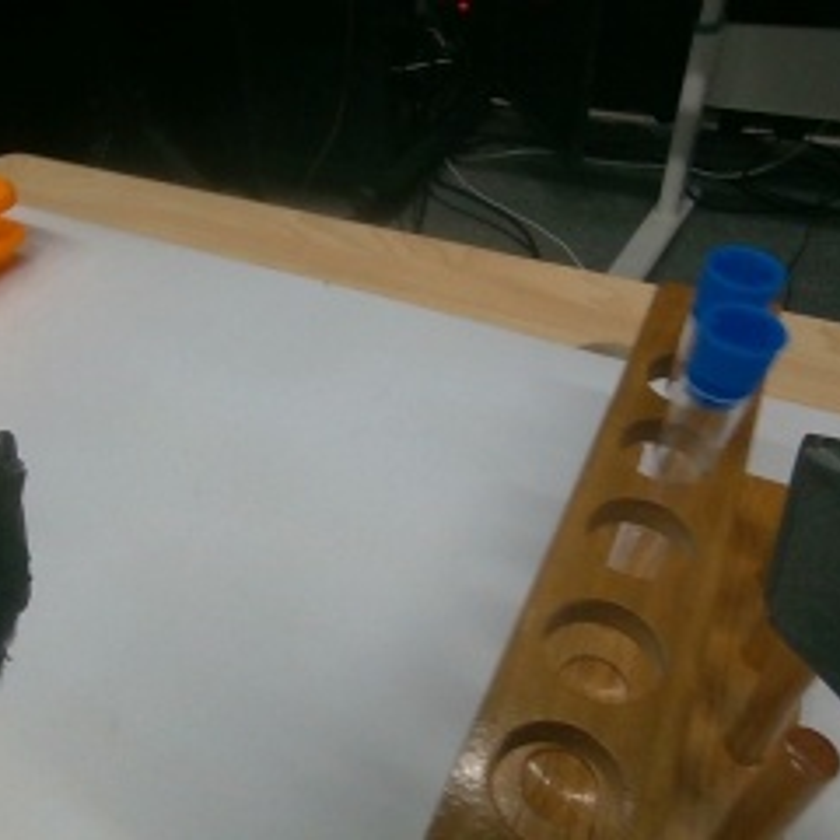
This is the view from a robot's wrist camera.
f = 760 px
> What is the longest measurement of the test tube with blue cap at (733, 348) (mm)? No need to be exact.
43 mm
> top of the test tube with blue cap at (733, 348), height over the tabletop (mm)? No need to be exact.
124 mm
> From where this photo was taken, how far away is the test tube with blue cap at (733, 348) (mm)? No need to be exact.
152 mm
